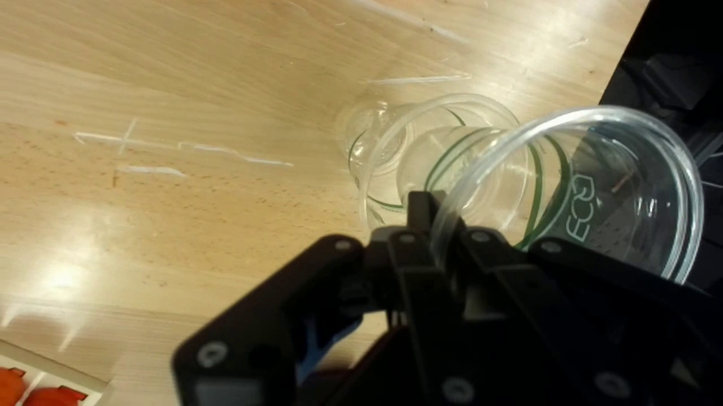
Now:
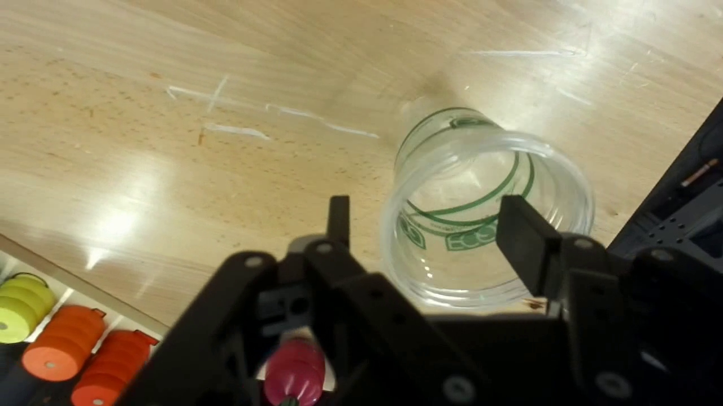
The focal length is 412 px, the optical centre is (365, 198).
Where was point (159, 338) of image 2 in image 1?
[88, 392]
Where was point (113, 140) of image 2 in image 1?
[22, 189]
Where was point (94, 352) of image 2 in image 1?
out of view
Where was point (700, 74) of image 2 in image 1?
[573, 87]
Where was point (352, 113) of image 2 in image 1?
[265, 144]
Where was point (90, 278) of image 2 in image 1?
[6, 336]
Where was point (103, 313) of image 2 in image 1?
[22, 372]
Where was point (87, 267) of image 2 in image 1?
[3, 324]
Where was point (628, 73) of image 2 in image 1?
[512, 91]
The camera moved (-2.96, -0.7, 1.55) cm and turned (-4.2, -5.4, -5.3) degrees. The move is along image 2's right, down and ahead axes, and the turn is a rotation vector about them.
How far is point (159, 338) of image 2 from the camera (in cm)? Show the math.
In image 1: (88, 392)
Lens distortion: small
Corrected for the turn = (88, 392) rotated by (4.2, 5.4, 5.3) degrees = (134, 324)
Disparity in x = 134 - 159 = -25 px
Pixels from centre = 134 - 365 = -231 px
Depth = (focal length * move right - pixels from centre * move ahead) / disparity = (412 * (-2.96) - (-231) * 1.55) / (-25) = (-1219.52 - (-358.05)) / (-25) = -861.47 / (-25) = 34.5 cm
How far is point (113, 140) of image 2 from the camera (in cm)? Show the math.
In image 1: (22, 189)
Lens distortion: small
Corrected for the turn = (22, 189) rotated by (4.2, 5.4, 5.3) degrees = (85, 132)
Disparity in x = 85 - 113 = -28 px
Pixels from centre = 85 - 365 = -280 px
Depth = (focal length * move right - pixels from centre * move ahead) / disparity = (412 * (-2.96) - (-280) * 1.55) / (-28) = (-1219.52 - (-434)) / (-28) = -785.52 / (-28) = 28.1 cm
